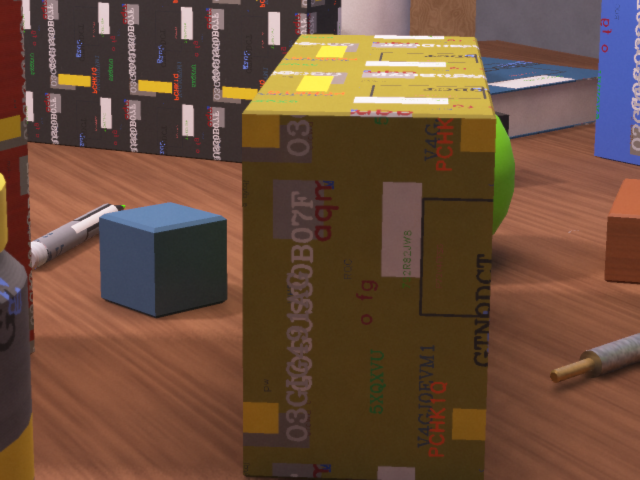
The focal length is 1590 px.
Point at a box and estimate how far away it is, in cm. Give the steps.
Pixel: (368, 260)
Edge pixels: (242, 257), (491, 257)
Apparent span = 491 - 242 = 249 px
Actual span ≈ 6.1 cm
Depth = focal length × actual span / apparent span = 1590 × 6.1 / 249 = 39.0 cm
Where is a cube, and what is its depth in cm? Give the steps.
Pixel: (163, 259)
Edge pixels: (100, 260), (226, 260)
Apparent span = 226 - 100 = 126 px
Actual span ≈ 4.4 cm
Depth = focal length × actual span / apparent span = 1590 × 4.4 / 126 = 55.5 cm
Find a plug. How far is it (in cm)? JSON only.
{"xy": [602, 359], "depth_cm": 48.0}
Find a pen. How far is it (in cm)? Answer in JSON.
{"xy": [69, 235], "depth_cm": 62.8}
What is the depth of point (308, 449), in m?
0.40
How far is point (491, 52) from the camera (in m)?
1.30
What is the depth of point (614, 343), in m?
0.49
